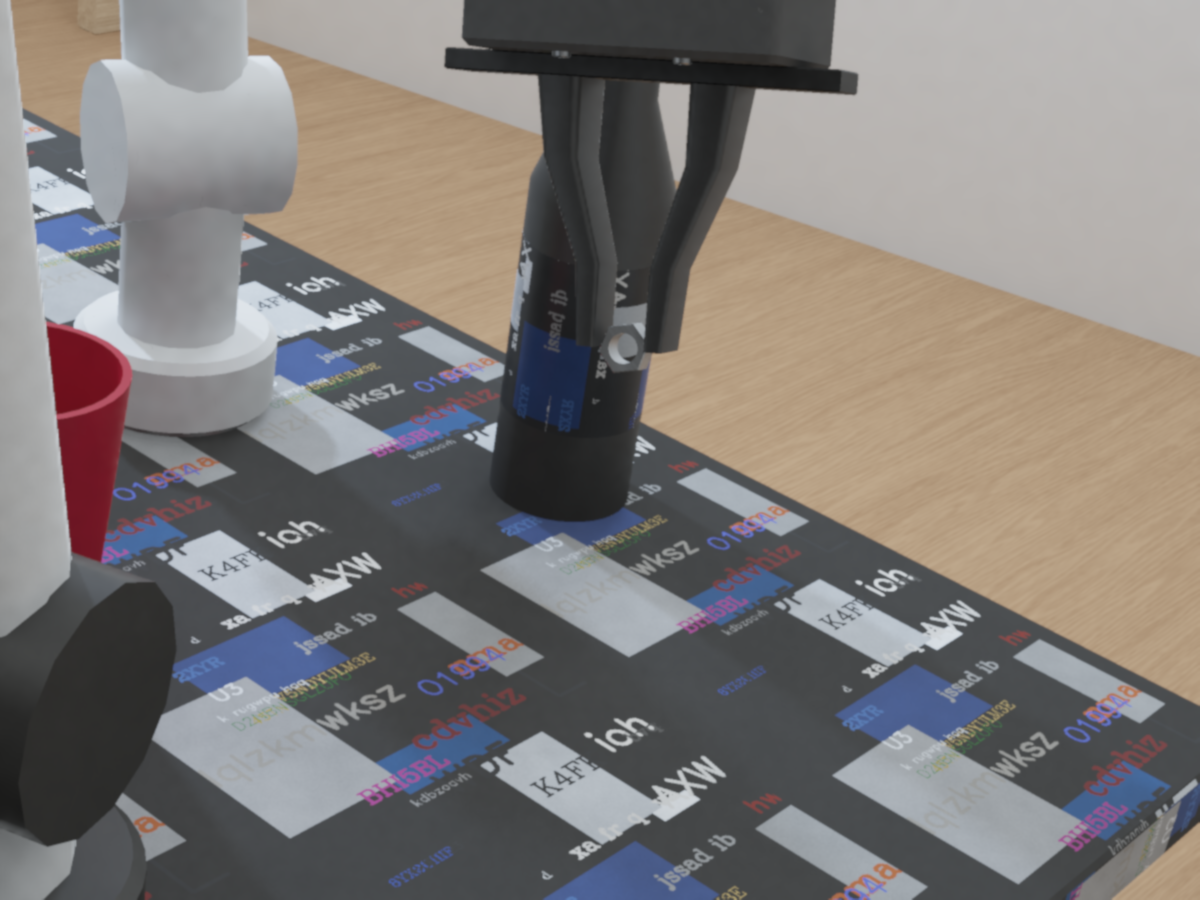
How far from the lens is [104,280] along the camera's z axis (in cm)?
107.0

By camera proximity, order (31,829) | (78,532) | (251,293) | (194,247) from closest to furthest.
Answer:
(31,829) → (78,532) → (194,247) → (251,293)

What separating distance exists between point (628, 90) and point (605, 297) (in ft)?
0.85

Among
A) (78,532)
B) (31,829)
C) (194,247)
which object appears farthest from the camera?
(194,247)

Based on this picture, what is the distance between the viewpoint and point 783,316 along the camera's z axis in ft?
11.48

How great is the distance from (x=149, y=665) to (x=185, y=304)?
34.3cm

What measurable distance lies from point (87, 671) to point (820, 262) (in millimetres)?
3209

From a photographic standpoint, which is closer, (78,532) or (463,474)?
(78,532)

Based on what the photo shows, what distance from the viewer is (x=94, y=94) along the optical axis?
2.976 ft

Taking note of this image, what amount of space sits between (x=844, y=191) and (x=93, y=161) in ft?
9.79

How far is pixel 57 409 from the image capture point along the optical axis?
774mm

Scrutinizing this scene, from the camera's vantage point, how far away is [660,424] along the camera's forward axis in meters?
3.10

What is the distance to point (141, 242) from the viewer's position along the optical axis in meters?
0.92

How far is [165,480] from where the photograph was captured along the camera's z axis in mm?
908

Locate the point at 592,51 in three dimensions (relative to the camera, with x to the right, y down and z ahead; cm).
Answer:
(-0.2, -10.4, 57.9)

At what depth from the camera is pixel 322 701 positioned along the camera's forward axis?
78.5 centimetres

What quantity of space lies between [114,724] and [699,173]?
0.22 m

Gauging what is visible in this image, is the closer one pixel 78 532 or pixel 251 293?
pixel 78 532

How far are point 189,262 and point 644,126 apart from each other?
203mm

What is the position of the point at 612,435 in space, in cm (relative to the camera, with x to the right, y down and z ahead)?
(0.5, -0.6, 91.1)

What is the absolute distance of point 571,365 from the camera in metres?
0.89

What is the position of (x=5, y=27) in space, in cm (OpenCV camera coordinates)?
(-13.0, -9.2, 48.2)
